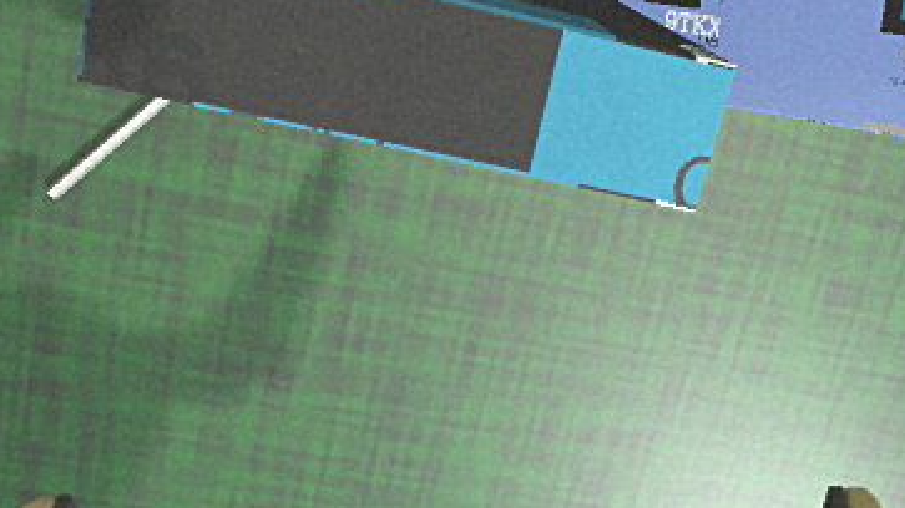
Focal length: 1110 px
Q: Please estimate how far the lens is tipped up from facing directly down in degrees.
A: 18
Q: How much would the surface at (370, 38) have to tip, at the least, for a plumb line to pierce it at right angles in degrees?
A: 0
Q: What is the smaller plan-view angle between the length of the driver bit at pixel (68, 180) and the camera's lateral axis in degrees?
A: 40
